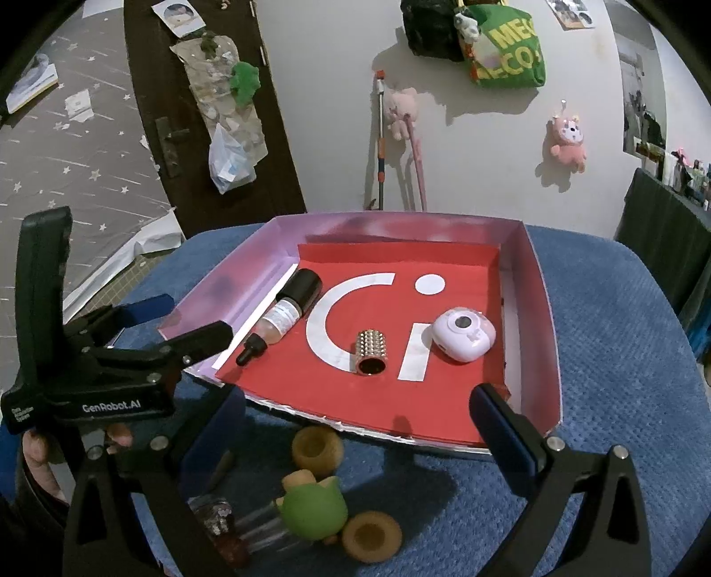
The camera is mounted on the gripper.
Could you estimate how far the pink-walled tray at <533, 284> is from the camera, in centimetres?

I'd say 18.4 centimetres.

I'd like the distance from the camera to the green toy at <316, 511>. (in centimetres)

The depth is 11.9 centimetres.

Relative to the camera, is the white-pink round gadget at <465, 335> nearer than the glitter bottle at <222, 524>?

No

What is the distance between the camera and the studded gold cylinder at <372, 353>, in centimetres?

About 20.5 centimetres.

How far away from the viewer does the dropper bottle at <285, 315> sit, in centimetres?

26.3 centimetres, roughly.

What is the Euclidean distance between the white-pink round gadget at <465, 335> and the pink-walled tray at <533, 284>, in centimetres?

My estimate is 7.2 centimetres.

